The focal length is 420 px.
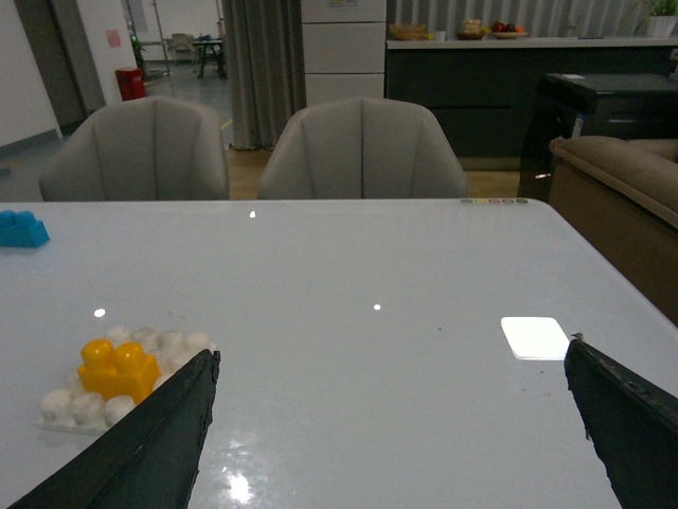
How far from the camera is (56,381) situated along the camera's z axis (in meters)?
0.439

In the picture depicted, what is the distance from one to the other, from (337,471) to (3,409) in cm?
33.2

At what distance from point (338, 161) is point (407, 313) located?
531 mm

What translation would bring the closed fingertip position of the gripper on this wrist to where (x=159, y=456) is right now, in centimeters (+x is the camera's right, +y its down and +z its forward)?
(-4.0, 1.2, -2.6)

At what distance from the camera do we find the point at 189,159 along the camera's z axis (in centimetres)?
99.2

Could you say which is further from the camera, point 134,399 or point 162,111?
point 162,111

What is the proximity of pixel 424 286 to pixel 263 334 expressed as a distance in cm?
23.7

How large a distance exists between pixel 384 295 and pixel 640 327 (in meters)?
0.321

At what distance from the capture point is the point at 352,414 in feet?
1.338

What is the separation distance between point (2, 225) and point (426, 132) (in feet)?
2.729

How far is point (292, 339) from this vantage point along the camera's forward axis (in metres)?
0.503

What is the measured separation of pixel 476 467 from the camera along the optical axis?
14.13 inches

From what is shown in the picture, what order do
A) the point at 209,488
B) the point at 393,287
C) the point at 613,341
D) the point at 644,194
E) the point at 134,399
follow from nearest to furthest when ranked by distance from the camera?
the point at 209,488
the point at 134,399
the point at 613,341
the point at 393,287
the point at 644,194

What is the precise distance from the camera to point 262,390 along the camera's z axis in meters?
0.432

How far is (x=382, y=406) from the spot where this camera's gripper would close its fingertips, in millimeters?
340

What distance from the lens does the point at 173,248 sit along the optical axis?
2.342ft

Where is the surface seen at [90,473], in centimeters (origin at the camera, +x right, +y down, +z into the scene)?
(-3.8, 3.3, 6.4)

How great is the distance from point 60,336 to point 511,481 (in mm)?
516

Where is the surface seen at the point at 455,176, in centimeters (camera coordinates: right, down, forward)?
(25.2, -18.1, 92.0)

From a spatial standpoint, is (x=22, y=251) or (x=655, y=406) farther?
(x=22, y=251)

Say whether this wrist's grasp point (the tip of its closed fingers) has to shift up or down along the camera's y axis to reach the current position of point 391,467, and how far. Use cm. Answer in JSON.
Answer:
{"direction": "down", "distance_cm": 15.5}

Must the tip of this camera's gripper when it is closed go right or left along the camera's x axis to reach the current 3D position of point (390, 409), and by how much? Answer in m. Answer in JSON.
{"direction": "right", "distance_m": 0.042}

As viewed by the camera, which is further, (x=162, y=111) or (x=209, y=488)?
(x=162, y=111)

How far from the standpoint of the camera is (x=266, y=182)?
3.014 ft

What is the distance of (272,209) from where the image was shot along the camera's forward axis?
33.77 inches

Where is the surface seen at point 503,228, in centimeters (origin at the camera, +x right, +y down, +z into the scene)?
(29.9, -5.7, 76.5)

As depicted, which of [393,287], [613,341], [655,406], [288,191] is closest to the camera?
[655,406]
